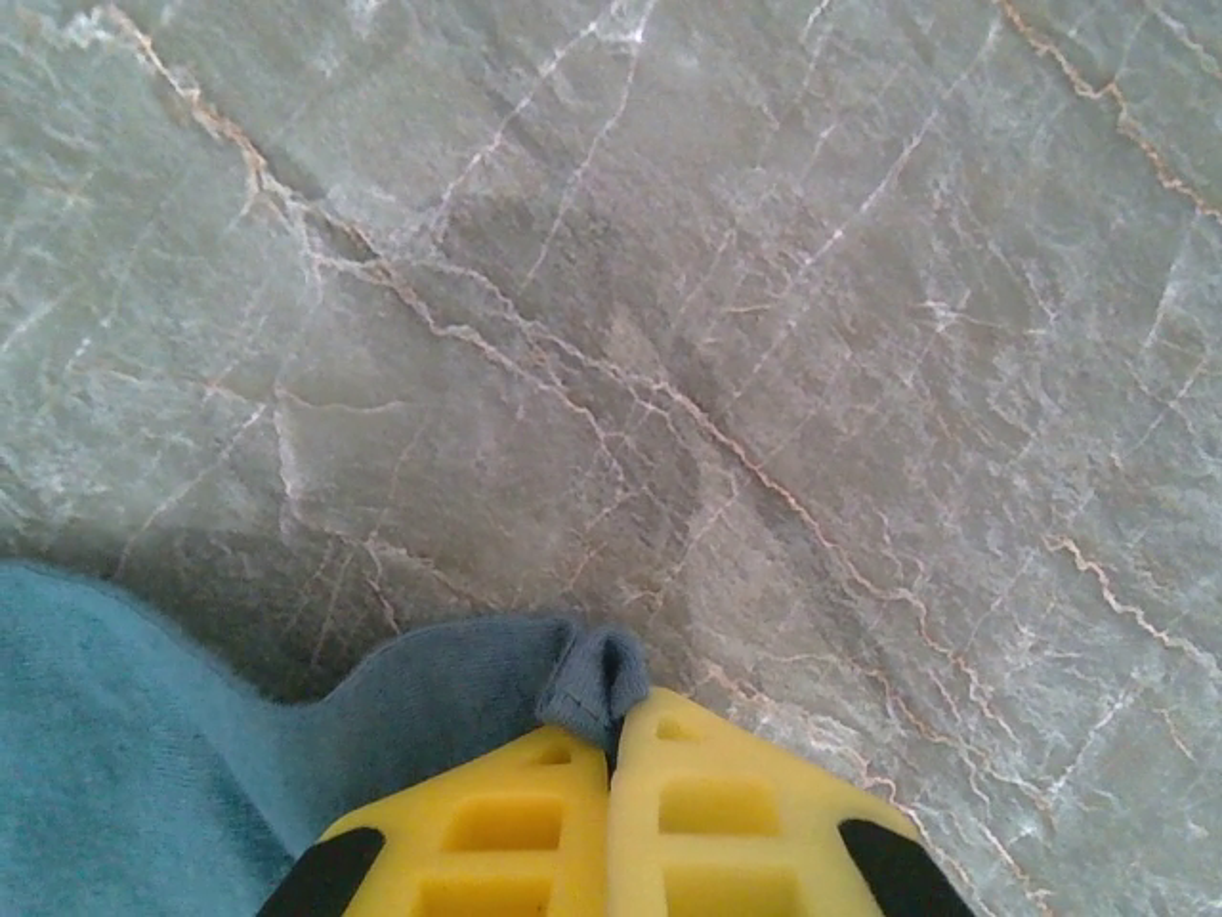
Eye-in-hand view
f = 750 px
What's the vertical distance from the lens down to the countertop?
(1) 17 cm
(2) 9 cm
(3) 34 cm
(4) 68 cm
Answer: 2
